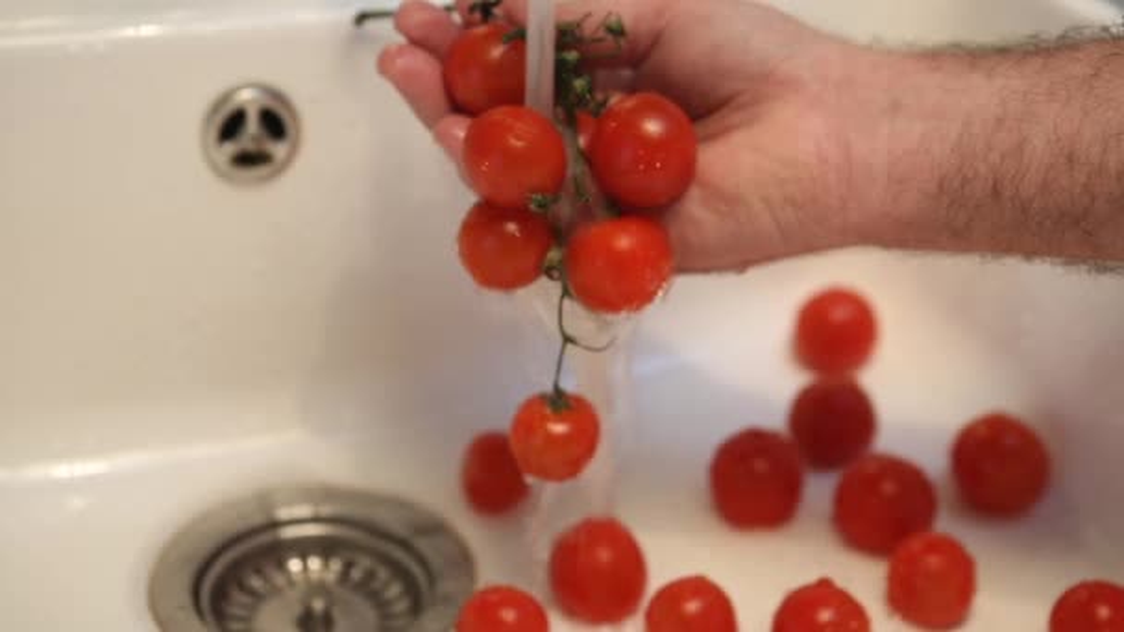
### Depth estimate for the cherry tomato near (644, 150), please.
The cherry tomato near (644, 150) sits about 0.636m away.

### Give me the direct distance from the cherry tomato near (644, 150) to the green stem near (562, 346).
My estimate is 0.062m.

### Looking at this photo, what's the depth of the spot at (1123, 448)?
That's 0.737m.

